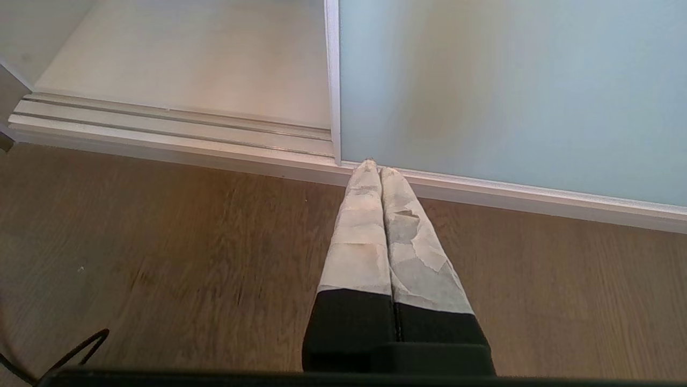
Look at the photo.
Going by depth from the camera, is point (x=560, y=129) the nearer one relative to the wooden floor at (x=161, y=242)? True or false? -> True.
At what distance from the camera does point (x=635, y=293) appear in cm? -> 70.8
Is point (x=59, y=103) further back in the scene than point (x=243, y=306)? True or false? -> True.
